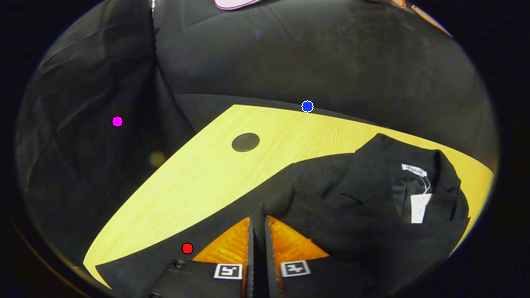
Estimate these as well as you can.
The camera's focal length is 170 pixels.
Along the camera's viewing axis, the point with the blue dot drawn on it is 40.9 centimetres out.
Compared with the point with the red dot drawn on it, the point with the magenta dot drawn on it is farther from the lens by 33.9 centimetres.
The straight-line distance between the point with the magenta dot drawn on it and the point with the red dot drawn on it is 68.2 centimetres.
